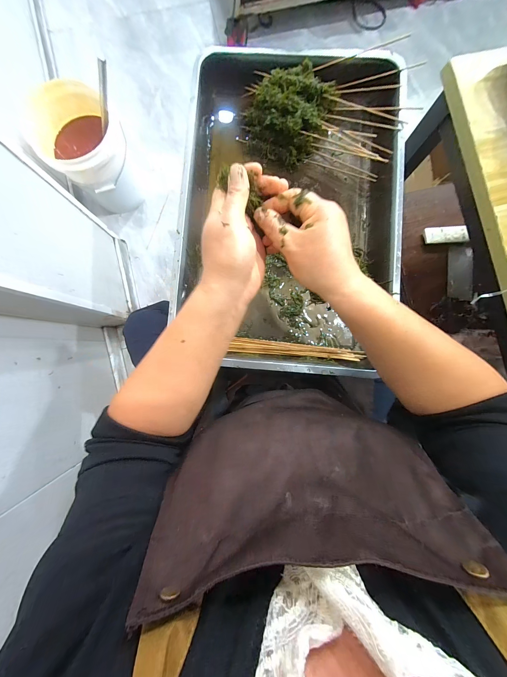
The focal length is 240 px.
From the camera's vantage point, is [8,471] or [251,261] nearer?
[251,261]

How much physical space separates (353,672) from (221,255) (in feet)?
0.953

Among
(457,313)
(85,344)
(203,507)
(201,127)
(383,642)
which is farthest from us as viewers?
(85,344)

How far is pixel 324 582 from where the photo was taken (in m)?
0.135

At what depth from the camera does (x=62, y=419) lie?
0.716m

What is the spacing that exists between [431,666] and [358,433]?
0.168 m

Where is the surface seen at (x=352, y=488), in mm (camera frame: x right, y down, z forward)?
(89, 134, 213)

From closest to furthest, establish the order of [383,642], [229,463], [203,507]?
[383,642] → [203,507] → [229,463]

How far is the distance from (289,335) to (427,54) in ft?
6.006

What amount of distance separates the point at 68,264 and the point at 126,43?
1367 mm

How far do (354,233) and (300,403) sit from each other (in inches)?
14.56

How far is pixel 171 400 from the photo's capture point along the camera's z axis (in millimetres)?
265

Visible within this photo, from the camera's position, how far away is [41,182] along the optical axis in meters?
0.660

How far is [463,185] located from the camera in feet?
1.568

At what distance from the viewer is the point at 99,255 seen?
0.875 meters

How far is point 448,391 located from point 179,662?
0.299m

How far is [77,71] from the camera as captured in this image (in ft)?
3.745

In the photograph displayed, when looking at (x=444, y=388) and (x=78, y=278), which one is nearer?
(x=444, y=388)

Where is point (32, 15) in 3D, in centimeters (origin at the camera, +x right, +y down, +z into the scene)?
(-98.2, -143.6, 105.4)

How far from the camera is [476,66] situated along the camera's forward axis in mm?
440

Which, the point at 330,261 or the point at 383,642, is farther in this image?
the point at 330,261

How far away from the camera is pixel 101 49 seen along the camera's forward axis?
1180 millimetres

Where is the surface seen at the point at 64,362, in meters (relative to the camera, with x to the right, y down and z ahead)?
(-0.610, 0.077, 0.763)
